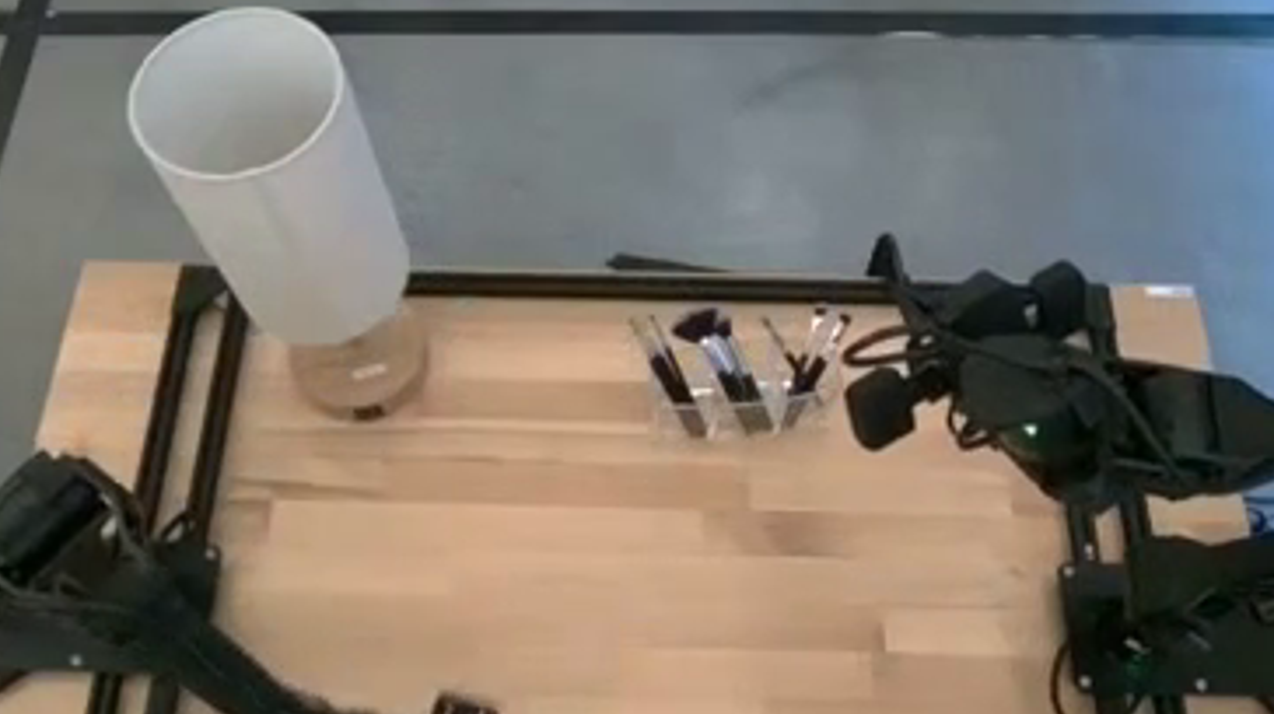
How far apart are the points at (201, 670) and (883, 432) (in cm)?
47.7
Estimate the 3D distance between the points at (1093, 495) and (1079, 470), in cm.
2.5
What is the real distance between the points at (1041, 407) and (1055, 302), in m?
0.161
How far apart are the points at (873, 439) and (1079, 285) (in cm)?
17.4
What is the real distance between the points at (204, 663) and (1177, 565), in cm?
73.5
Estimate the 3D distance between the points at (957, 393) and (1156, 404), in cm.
13.1
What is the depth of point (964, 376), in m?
0.744
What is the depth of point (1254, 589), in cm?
86.3
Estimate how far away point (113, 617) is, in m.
0.652
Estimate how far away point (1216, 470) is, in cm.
66.5
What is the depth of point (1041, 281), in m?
0.768
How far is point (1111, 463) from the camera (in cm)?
65.9
